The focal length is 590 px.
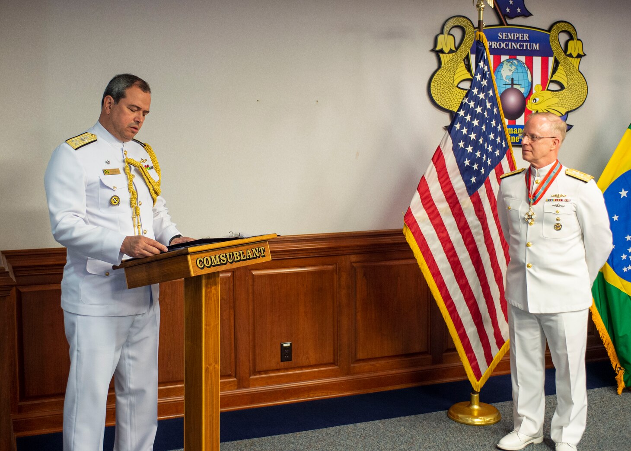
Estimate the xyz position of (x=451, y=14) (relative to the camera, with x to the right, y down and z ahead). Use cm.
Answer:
(83, -128, 361)

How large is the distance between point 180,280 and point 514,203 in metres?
1.81

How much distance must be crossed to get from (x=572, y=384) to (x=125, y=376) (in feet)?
6.52

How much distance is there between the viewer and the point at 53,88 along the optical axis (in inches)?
117

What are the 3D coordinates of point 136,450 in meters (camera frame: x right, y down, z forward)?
(-0.72, 0.90, 2.38)

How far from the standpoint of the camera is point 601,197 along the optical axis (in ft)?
8.87

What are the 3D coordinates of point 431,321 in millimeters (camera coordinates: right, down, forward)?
(729, 602, 3742)

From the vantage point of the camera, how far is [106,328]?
7.06 feet

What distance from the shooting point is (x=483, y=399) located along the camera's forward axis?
3.47 m

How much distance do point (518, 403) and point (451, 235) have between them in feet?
2.89

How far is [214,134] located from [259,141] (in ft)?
0.83

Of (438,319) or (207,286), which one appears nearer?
(207,286)

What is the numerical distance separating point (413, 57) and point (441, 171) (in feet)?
2.92

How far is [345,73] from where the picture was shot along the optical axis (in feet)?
11.3

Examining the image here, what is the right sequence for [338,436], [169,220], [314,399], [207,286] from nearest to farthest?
[207,286] < [169,220] < [338,436] < [314,399]

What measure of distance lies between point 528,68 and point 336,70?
130 cm

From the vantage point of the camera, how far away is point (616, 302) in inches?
141

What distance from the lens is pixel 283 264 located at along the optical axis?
3.44 metres

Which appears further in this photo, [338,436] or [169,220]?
[338,436]

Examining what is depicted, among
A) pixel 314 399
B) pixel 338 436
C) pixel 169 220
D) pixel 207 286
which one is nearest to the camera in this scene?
pixel 207 286

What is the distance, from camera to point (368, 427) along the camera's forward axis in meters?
3.09

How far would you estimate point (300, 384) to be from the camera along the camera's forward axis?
11.5 feet

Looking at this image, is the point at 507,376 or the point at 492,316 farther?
the point at 507,376
